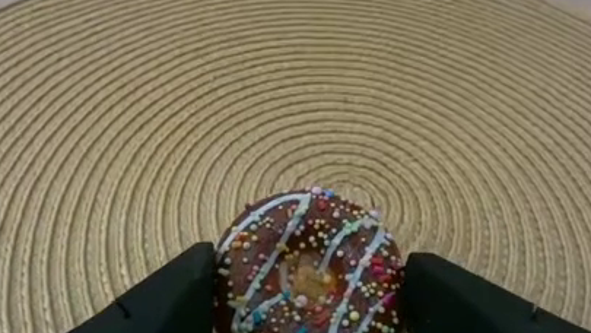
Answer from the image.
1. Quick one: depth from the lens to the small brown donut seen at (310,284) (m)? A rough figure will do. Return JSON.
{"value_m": 0.10}
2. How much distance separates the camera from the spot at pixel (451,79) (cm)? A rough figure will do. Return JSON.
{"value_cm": 21}
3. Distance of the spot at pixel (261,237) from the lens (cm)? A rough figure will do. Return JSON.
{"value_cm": 11}
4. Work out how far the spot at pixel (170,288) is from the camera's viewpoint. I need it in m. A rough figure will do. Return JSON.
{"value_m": 0.08}
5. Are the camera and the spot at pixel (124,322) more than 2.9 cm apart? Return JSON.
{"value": true}
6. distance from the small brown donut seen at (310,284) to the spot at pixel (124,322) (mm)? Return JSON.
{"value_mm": 47}
